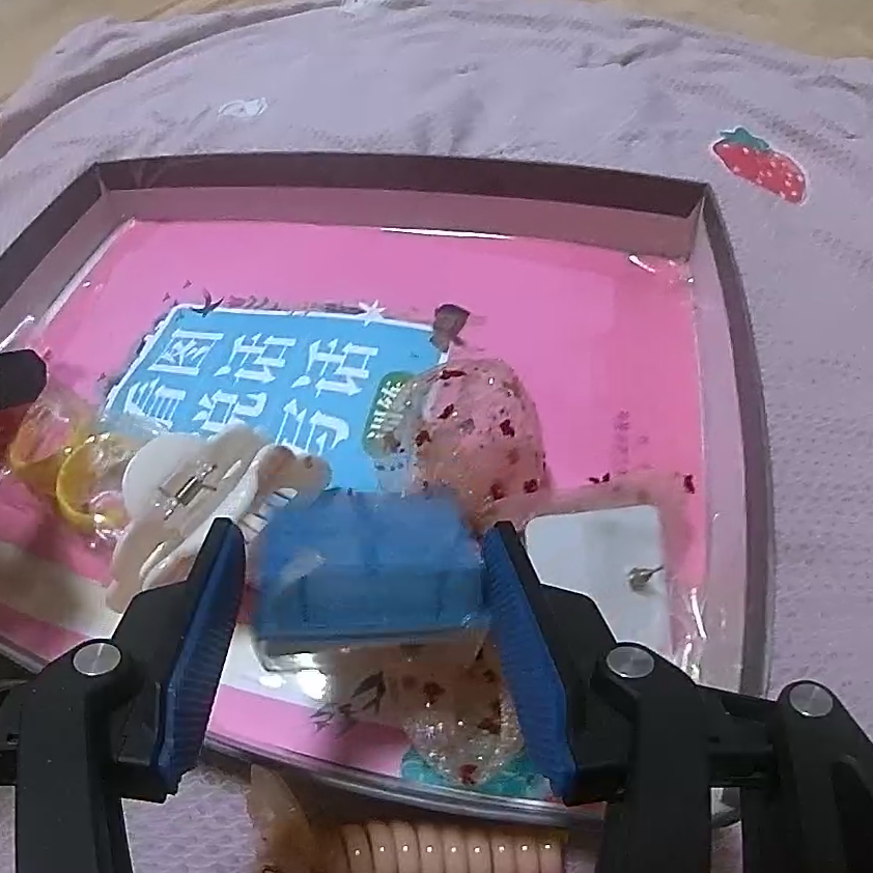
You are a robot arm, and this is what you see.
[request] will need to grip the small blue box, how wide is it
(A) 3.9 centimeters
(B) 11.8 centimeters
(C) 6.7 centimeters
[reply] A
[request] Compute the depth of the small blue box in camera coordinates.
(A) 86.6 centimeters
(B) 42.6 centimeters
(C) 10.3 centimeters
(D) 20.9 centimeters
[reply] C
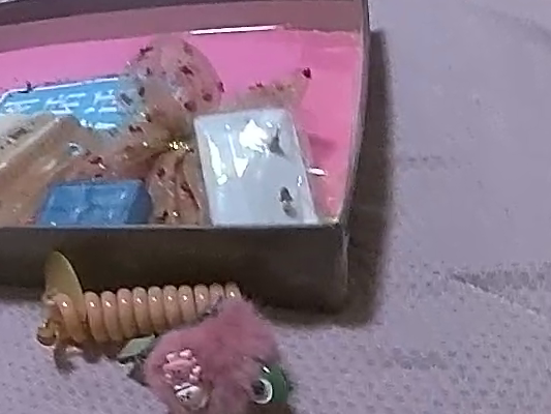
[request] will need to grip the fluffy pink clip at 207,371, how wide is it
(A) 7.2 centimeters
(B) 3.9 centimeters
[reply] B
[request] Compute the depth of the small blue box at 74,202 in camera coordinates.
(A) 41.6 centimeters
(B) 119.9 centimeters
(C) 24.5 centimeters
(D) 70.6 centimeters
[reply] C
